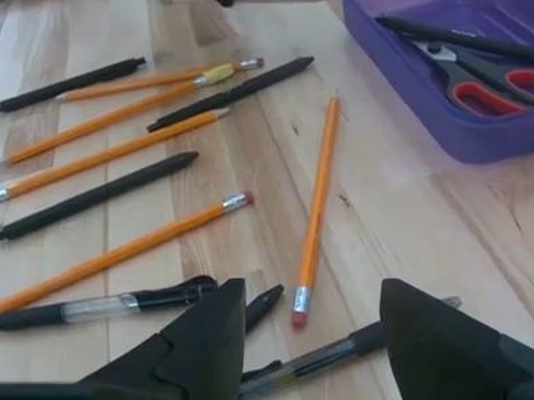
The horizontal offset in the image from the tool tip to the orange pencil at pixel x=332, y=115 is 3.0 cm to the right.
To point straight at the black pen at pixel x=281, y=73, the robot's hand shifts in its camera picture up.
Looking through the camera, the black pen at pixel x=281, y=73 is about 34.7 cm away.
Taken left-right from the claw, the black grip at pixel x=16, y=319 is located 14.9 cm to the left.
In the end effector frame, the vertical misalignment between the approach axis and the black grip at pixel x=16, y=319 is 7.6 cm down.
